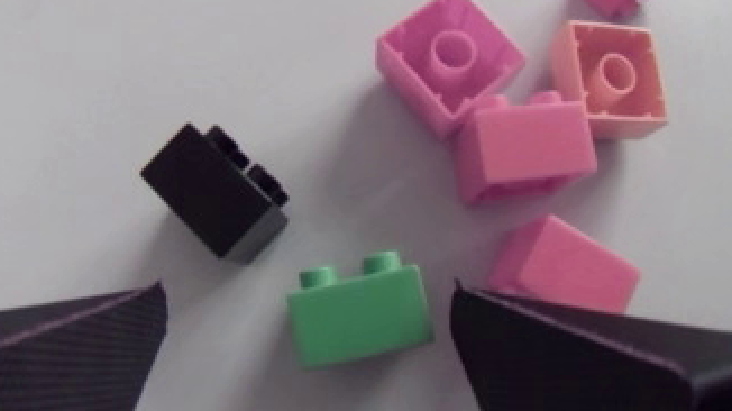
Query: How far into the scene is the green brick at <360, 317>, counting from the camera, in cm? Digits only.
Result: 11.3
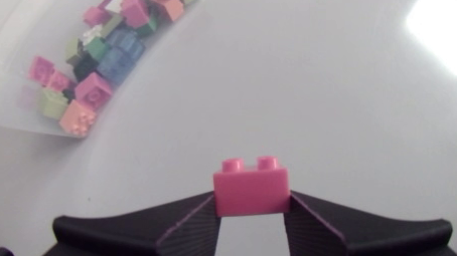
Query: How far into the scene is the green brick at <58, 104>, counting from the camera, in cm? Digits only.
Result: 14.9
